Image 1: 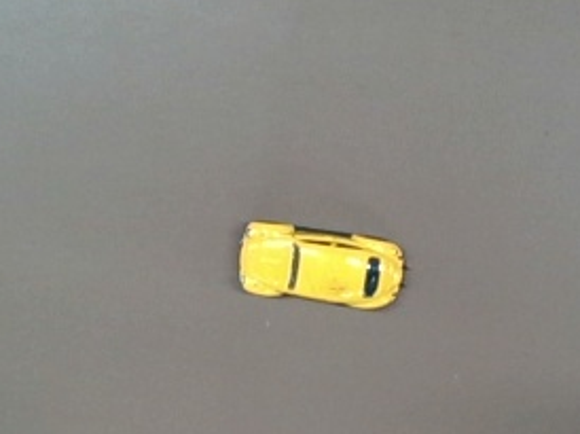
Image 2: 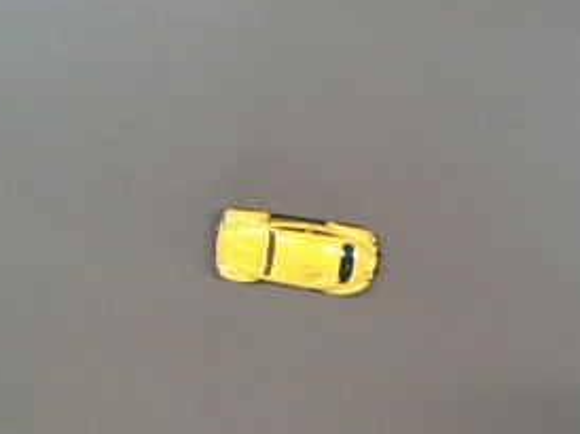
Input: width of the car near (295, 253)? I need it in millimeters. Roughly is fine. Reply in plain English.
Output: The real-world width of the car near (295, 253) is close to 45 mm.
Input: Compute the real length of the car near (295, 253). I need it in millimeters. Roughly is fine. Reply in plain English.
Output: The estimated length of the car near (295, 253) is 108 mm.
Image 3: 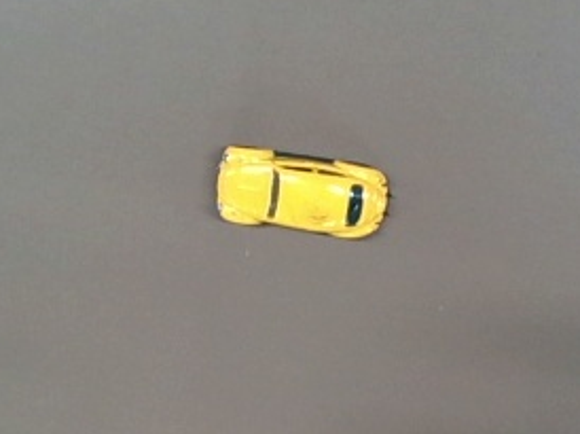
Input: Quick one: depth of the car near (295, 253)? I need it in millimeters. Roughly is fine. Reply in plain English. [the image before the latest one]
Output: From the lens, the car near (295, 253) is about 523 mm away.
